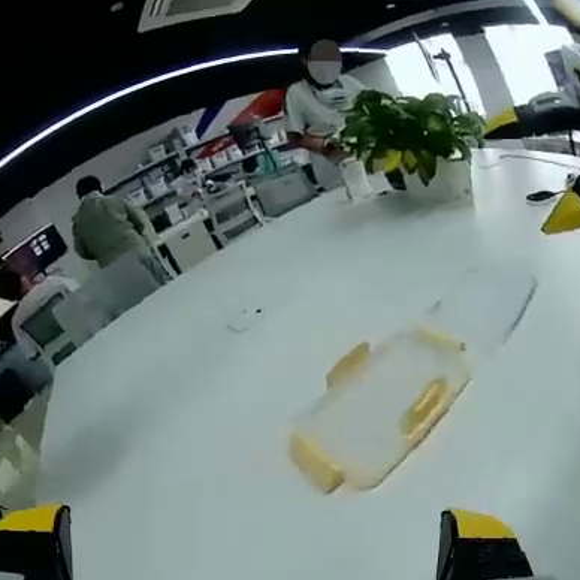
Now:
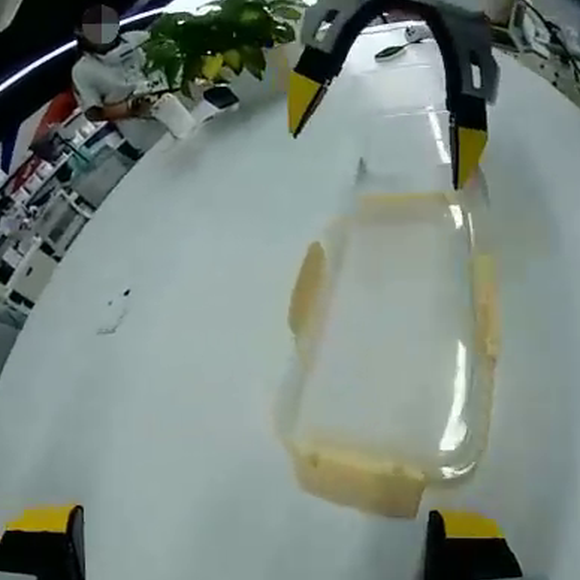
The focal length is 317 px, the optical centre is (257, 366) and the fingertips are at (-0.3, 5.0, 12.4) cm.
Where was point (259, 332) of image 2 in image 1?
[315, 376]
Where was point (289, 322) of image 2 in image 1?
[327, 376]
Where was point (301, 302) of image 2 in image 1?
[339, 369]
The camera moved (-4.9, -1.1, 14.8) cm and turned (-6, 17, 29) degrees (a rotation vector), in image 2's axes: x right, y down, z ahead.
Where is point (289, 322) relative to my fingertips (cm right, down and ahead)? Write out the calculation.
Match in image 1: (327, 376)
Lens distortion: small
Without the rotation = (327, 376) rotated by (6, -17, -29) degrees = (224, 333)
Shift in x = 224 - 289 = -65 px
Pixels from centre = 224 - 257 = -33 px
Depth = (focal length × move right - pixels from centre × move ahead) / shift = (317 × (-4.9) - (-33) × 14.8) / (-65) = (-1553.3 - (-488.4)) / (-65) = -1064.9 / (-65) = 16.4 cm
Right of the camera = (x - centre x) × depth / focal length = (289 - 257) × 16.4 / 317 = 1.7 cm
Down from the camera = (y - centre y) × depth / focal length = (322 - 366) × 16.4 / 317 = -2.3 cm
Offset = (right, down, depth) - fingertips = (1.7, -2.3, 16.4) - (-0.3, 5.0, 12.4) = (2.0, -7.3, 4.0) cm
If I closed now, would that point be between the fingertips? no
